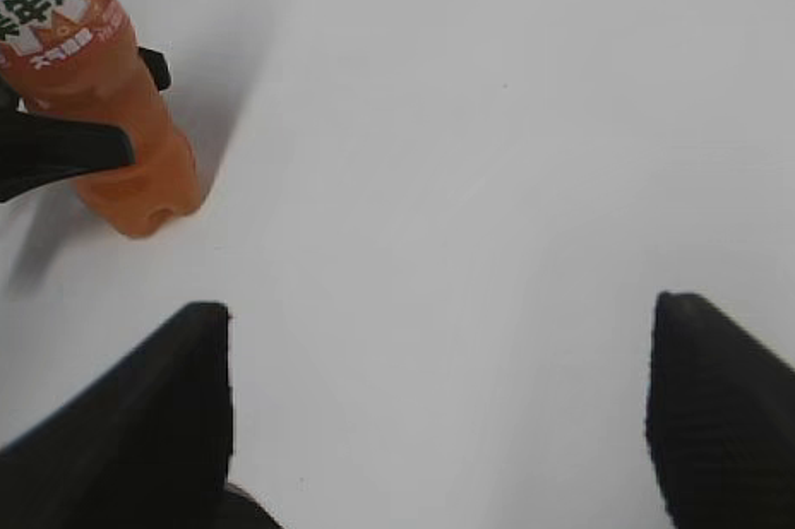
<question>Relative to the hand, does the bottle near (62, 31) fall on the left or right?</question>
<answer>left</answer>
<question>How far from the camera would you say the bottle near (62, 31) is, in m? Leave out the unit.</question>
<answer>0.345</answer>
